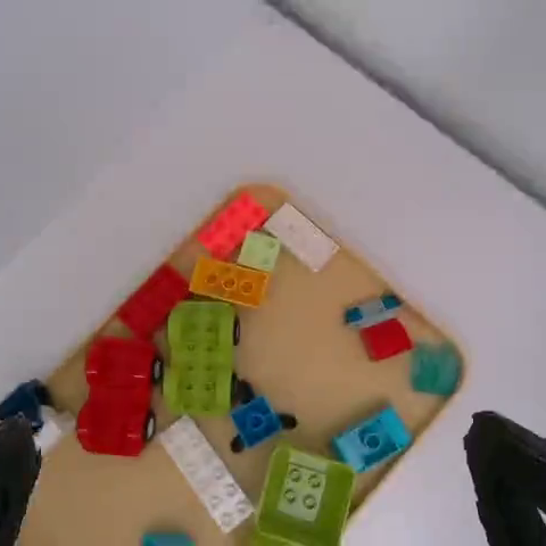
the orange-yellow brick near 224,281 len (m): 0.07
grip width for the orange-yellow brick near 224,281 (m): 0.03
